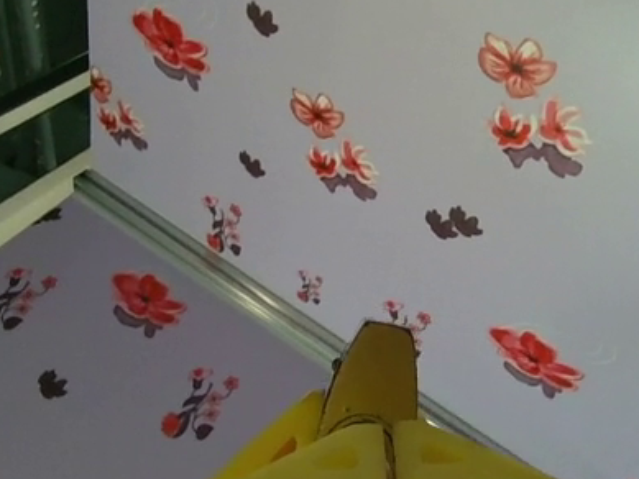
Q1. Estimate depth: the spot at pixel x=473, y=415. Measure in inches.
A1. Roughly 34.3 inches

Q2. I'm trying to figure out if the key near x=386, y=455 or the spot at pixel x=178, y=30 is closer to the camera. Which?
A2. The key near x=386, y=455

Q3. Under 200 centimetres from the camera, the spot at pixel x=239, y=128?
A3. Yes

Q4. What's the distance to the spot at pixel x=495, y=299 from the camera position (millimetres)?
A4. Roughly 725 millimetres

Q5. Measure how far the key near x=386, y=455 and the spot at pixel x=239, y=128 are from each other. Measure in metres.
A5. Roughly 0.747 metres

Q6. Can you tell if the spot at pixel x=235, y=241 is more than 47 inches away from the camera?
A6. No

